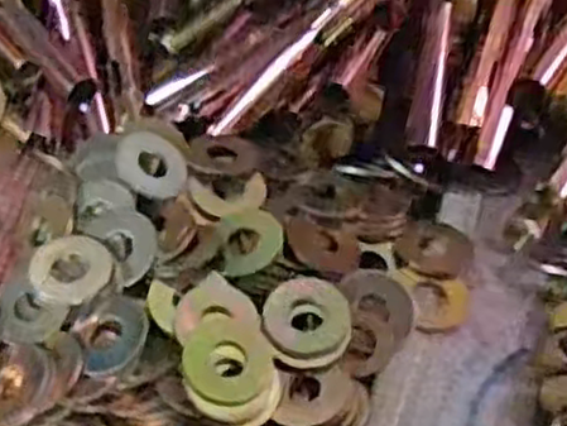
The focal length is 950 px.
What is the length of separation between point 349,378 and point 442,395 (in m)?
0.027

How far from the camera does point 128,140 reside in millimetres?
304

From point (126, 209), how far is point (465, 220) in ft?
0.369

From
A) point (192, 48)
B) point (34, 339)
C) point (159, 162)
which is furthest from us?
point (192, 48)

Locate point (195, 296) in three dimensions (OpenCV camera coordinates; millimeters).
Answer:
(-26, 24, 278)

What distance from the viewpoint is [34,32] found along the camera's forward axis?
1.092ft

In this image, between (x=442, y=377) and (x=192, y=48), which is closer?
(x=442, y=377)

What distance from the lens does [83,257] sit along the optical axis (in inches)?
11.03

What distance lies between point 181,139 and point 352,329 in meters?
0.087

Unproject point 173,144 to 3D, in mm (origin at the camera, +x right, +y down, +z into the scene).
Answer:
(-36, -22, 311)

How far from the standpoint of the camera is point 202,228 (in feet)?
0.957

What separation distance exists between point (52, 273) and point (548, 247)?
0.159 m

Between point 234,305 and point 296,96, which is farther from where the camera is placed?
point 296,96

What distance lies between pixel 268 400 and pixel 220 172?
8.2 centimetres

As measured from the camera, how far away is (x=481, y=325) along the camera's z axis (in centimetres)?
29.4

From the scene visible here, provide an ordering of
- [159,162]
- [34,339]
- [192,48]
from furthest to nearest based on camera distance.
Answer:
[192,48], [159,162], [34,339]

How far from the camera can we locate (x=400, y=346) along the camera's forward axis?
0.922 ft

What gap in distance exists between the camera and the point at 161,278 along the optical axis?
27.9 centimetres

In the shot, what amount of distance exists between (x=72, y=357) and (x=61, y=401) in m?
0.013

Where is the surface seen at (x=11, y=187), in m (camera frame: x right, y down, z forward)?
(-0.090, -0.008, 0.312)

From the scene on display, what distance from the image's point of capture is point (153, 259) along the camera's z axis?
0.926ft

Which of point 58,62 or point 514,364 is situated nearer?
point 514,364

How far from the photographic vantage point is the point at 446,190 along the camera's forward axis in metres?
0.331
